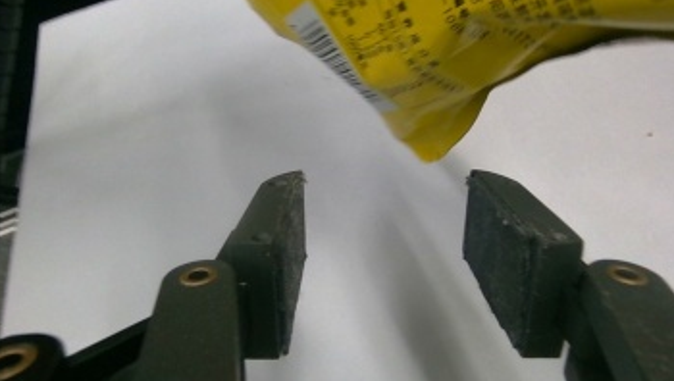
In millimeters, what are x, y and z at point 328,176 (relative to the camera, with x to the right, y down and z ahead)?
(-3, -6, 179)

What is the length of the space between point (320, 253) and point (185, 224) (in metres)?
0.062

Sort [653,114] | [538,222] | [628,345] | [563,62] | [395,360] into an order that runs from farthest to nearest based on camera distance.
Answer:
[563,62] > [653,114] > [395,360] > [538,222] > [628,345]

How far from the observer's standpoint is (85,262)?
17.6 cm

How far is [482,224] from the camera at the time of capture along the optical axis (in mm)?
91

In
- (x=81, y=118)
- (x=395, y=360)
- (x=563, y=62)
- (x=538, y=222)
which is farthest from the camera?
(x=81, y=118)

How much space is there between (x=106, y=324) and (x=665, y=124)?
230mm

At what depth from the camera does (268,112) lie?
21.1cm

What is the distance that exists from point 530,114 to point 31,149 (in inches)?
10.02

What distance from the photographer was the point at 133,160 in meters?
0.209

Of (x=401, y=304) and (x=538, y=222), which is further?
(x=401, y=304)

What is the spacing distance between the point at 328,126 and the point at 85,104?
0.494 feet

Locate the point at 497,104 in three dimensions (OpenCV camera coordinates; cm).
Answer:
(7.3, -3.9, 18.6)

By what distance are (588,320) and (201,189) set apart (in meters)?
0.162

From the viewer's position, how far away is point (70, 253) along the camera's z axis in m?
0.181

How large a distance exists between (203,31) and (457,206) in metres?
0.205

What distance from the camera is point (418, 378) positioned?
0.124 meters

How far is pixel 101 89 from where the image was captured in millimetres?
253

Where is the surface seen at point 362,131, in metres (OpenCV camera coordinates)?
(0.012, -0.027, 0.191)

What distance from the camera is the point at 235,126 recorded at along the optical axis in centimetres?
21.0

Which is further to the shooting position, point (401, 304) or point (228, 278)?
point (401, 304)

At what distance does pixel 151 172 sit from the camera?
0.202 meters

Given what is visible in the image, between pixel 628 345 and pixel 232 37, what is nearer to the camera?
pixel 628 345
